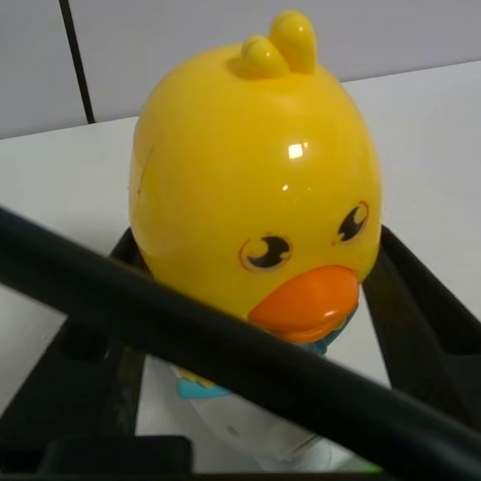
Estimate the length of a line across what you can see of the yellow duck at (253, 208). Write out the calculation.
Physical size: about 5.1 cm
Edges: (144, 262), (374, 149)
Size in the image = sqrt((374 - 144)^2 + (262 - 149)^2) = 256 px
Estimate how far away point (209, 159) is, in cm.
7.6
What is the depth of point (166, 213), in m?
0.081
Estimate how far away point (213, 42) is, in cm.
23.6
